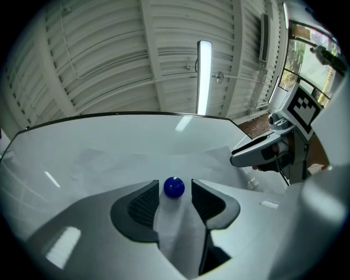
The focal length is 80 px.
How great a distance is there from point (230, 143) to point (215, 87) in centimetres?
188.7

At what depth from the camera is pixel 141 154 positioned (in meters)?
0.14

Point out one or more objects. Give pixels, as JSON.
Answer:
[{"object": "ceiling", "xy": [109, 55]}]

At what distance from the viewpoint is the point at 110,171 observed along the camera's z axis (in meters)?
0.11

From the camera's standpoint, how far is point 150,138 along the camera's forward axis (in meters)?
0.18

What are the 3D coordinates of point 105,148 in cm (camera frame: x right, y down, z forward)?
(-13.2, 1.8, 13.1)

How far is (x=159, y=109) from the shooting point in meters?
1.52

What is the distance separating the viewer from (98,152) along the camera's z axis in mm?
120

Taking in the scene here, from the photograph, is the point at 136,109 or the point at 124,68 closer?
the point at 124,68

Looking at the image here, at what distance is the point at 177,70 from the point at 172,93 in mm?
397

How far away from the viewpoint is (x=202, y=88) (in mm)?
1078

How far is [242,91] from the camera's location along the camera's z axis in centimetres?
174.5

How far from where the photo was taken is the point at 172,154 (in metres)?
0.16

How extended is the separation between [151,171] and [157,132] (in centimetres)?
10.2

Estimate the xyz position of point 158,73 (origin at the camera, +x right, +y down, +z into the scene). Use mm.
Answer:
(-229, -898, 943)

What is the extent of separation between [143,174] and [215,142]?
0.660 ft

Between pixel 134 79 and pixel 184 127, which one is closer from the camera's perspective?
pixel 184 127
